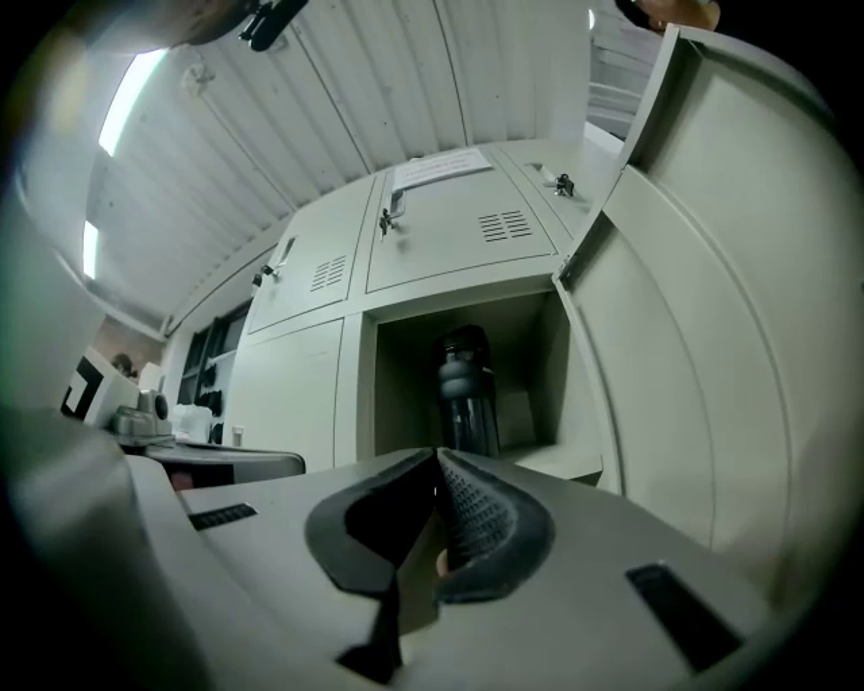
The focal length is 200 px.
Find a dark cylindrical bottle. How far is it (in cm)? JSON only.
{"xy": [465, 393], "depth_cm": 26.2}
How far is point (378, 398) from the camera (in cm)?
26.8
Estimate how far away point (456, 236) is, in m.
0.277
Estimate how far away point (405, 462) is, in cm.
9.5
